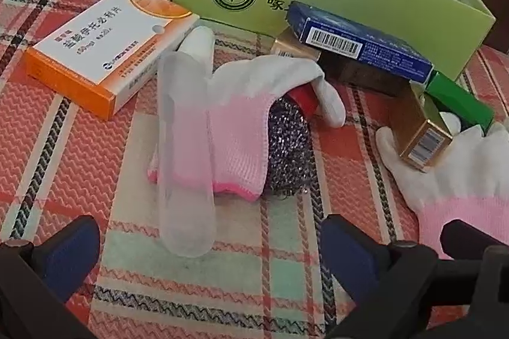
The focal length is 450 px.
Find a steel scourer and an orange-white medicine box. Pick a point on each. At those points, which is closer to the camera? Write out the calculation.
Steel scourer: at (287, 147), depth: about 22.1 cm
Orange-white medicine box: at (110, 48), depth: about 27.3 cm
Depths: 22.1 < 27.3
Closer to the camera: steel scourer
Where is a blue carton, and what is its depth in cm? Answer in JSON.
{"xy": [359, 45], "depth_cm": 29.9}
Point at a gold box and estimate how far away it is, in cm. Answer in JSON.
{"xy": [422, 135], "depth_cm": 25.8}
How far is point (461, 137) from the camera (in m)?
0.28
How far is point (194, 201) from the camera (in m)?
0.22
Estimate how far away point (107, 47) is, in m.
0.27
